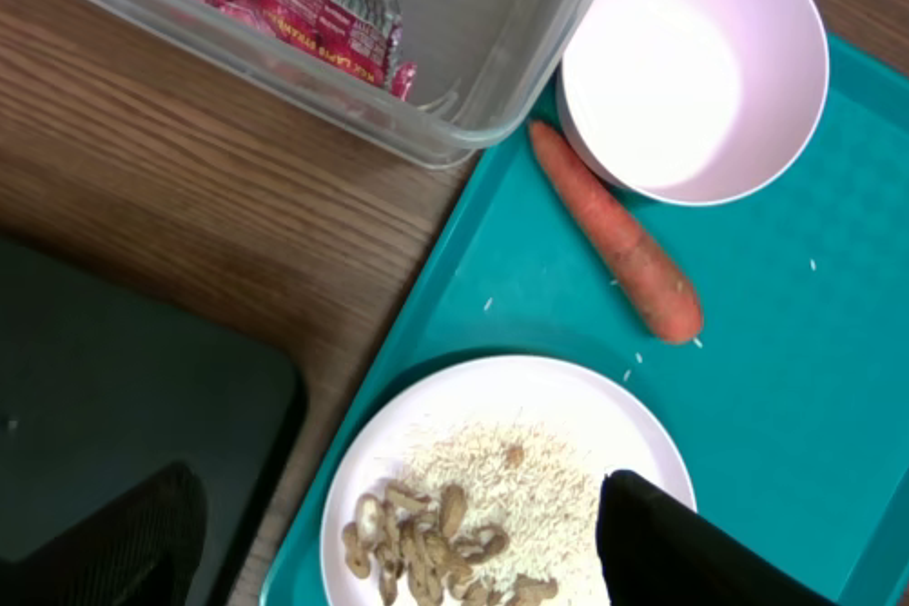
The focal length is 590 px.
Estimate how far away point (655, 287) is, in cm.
27.9
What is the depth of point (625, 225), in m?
0.280
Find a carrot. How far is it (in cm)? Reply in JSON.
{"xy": [654, 283], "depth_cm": 27.9}
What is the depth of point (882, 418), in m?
0.315
